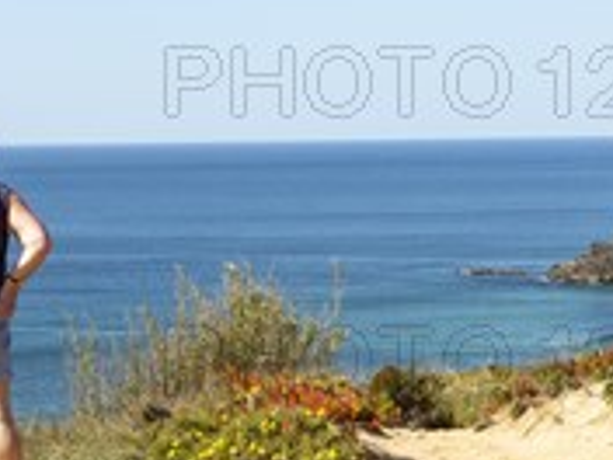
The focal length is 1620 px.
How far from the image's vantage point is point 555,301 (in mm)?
59232

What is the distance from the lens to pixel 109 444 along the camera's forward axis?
14.4 m

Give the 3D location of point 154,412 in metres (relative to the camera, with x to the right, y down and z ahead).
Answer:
(-1.30, 1.59, 14.19)

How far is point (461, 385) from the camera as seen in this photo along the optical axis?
613 inches

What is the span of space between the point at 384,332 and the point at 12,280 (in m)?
39.0

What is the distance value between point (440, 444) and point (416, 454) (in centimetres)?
63

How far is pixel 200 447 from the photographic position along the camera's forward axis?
37.6 feet

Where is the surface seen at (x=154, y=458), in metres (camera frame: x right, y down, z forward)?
(-1.07, 1.62, 11.65)

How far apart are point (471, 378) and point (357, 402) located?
273 centimetres

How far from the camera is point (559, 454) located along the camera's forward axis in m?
13.1

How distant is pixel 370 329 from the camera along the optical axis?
50515 millimetres

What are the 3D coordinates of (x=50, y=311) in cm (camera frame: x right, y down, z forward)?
(-907, 296, 5939)

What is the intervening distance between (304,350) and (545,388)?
326 cm

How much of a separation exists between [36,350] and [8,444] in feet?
122

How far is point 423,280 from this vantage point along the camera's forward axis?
69.9 m

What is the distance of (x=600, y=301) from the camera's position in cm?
5924

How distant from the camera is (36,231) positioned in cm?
1067

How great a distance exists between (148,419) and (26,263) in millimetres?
3804
